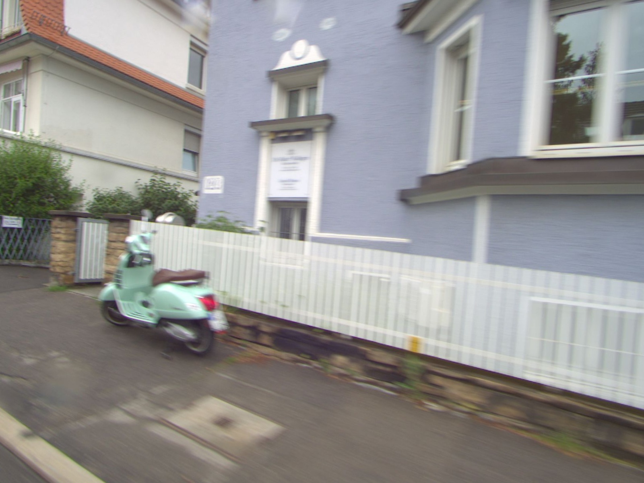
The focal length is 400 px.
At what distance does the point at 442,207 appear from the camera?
5.03 metres

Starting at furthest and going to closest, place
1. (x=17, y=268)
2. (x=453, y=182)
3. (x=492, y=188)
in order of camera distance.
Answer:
(x=17, y=268), (x=453, y=182), (x=492, y=188)

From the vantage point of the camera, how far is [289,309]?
4496mm

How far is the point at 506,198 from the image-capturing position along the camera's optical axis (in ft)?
13.8

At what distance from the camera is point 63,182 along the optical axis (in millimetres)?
9898

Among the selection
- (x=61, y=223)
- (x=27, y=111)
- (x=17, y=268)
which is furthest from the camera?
(x=27, y=111)

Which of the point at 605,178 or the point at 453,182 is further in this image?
the point at 453,182

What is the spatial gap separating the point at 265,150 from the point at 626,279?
5285 millimetres

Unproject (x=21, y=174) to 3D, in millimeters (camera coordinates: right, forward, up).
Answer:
(-6869, 8726, 1478)

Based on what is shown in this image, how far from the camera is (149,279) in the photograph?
4.73 meters

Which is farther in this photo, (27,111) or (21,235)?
(27,111)

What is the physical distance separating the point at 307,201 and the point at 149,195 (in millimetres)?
8186

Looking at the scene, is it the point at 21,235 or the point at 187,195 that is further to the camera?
the point at 187,195

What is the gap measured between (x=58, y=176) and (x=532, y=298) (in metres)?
11.3

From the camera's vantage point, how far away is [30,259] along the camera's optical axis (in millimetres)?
9366

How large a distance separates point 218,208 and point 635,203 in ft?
20.0

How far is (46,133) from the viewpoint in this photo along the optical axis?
34.7 ft

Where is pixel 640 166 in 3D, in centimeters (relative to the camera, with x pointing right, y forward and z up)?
(283, 374, 64)

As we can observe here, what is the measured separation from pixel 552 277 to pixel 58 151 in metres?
12.2

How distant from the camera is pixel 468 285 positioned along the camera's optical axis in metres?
3.63

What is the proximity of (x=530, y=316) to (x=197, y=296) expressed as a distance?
3.07 m

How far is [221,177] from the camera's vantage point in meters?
7.48

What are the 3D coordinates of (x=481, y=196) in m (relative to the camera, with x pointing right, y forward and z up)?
(1.70, 4.37, 0.46)
